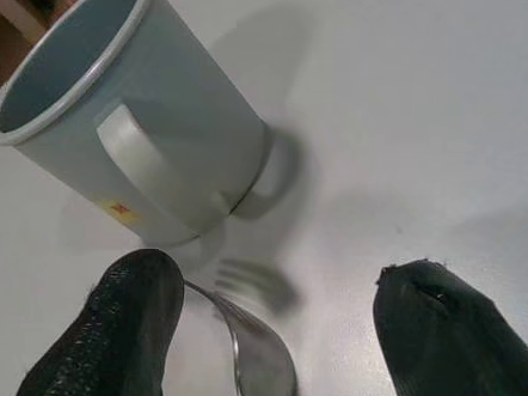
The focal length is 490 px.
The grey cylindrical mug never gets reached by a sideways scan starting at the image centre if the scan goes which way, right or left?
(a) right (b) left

(a) right

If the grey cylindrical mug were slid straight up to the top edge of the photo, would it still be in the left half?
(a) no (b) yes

(b) yes

